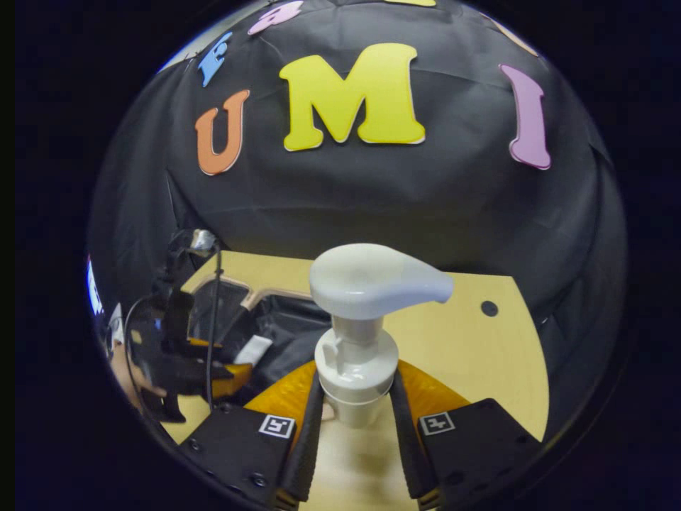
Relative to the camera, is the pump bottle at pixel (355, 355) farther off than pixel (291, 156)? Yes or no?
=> no
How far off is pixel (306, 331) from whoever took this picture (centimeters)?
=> roughly 44.2 cm
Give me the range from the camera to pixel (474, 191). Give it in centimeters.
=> roughly 43.5 cm
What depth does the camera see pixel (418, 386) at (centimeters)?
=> roughly 9.7 cm
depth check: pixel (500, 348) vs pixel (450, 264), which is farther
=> pixel (450, 264)
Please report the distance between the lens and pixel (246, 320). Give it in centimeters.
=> roughly 45.2 cm
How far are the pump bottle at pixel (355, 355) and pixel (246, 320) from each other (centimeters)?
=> roughly 43.0 cm
